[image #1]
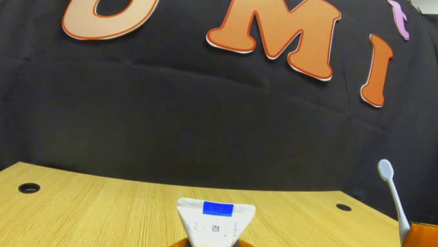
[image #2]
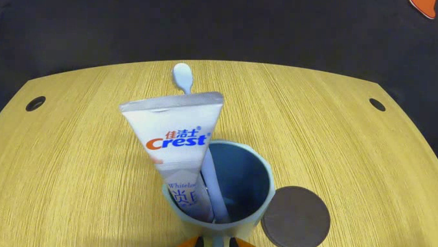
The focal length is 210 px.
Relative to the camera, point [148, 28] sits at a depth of 39.1 centimeters.
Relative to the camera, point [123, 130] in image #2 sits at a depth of 32.1 centimeters.
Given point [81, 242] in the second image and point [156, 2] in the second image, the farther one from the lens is point [156, 2] in the second image.
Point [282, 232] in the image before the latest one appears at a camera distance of 36.5 centimeters.
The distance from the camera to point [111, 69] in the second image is 45.1 centimeters.
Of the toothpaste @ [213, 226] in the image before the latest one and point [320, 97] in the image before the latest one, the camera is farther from point [320, 97] in the image before the latest one.
